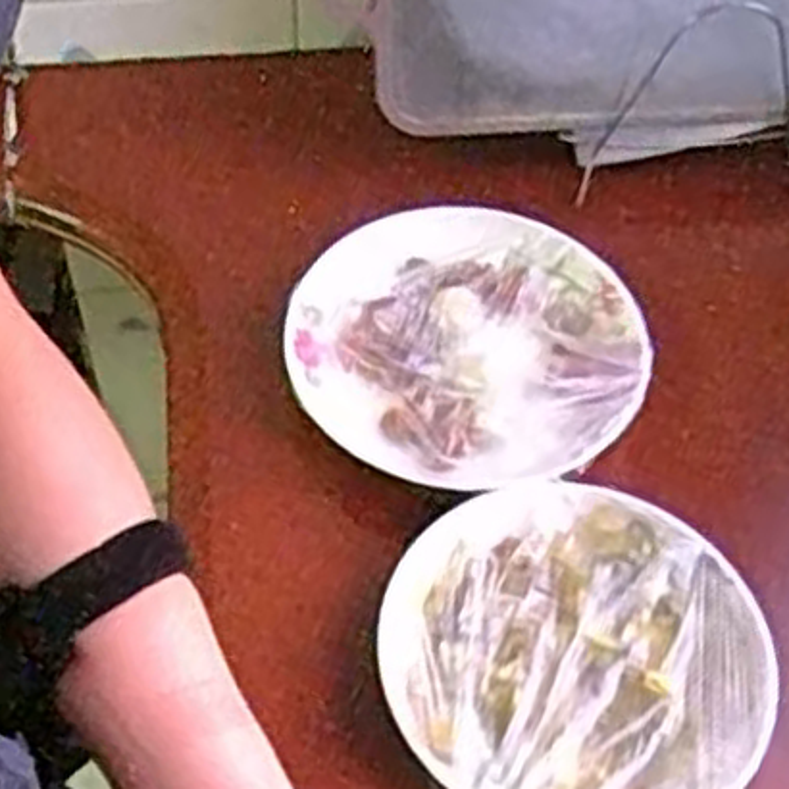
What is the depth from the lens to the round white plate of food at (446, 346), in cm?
68.7
